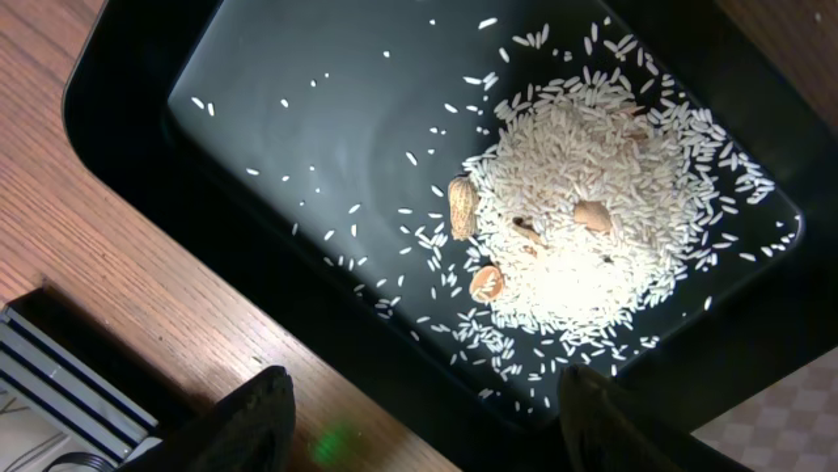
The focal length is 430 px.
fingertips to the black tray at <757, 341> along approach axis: 0.065 m
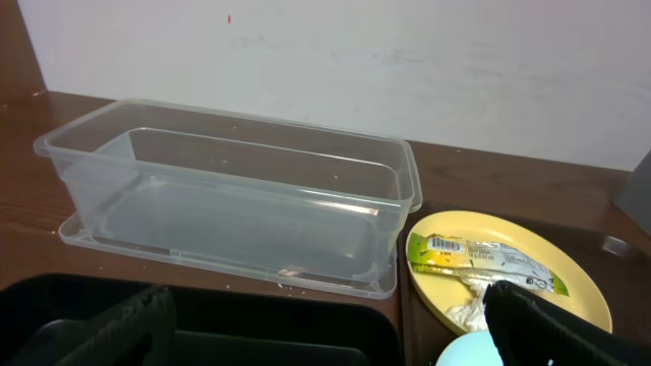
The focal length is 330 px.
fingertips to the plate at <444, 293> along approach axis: 0.162 m
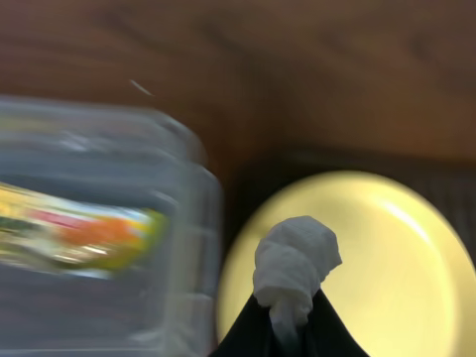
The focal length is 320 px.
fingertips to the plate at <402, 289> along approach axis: 0.112 m
